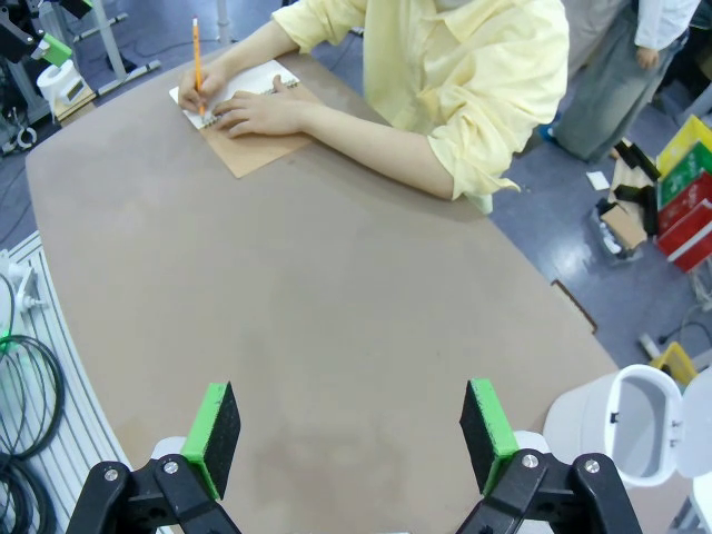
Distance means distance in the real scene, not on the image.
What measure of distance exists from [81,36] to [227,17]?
176.5 cm

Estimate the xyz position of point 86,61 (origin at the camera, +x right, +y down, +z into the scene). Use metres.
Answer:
(-1.894, -1.514, 2.086)

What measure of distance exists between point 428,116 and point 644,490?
70.6 centimetres

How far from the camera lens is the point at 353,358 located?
0.48 metres

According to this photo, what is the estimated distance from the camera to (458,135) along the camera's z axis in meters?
0.53

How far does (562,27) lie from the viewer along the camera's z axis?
1.490ft

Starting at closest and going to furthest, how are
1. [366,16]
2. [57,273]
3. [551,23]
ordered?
[551,23]
[57,273]
[366,16]

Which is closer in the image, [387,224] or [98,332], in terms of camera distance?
[98,332]

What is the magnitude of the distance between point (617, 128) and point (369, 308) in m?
1.93

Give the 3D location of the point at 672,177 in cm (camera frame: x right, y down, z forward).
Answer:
(187.5, -59.3, 181.6)

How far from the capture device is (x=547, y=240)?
168.0cm

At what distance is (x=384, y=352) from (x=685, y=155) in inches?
92.69

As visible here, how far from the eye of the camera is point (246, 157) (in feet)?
1.94

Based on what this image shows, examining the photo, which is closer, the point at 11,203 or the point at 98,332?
the point at 98,332

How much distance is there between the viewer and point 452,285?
0.53 meters

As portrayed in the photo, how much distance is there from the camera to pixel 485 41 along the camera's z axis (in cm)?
50.6

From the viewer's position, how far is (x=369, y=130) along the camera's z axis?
56.4 centimetres

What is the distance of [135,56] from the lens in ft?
6.87

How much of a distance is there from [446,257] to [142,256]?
422 mm

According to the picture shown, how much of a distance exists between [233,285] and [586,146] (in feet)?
6.68

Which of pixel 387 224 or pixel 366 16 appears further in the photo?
pixel 366 16

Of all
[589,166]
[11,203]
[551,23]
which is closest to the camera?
[551,23]

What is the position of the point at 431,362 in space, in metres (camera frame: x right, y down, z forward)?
(0.092, 0.104, 0.483)
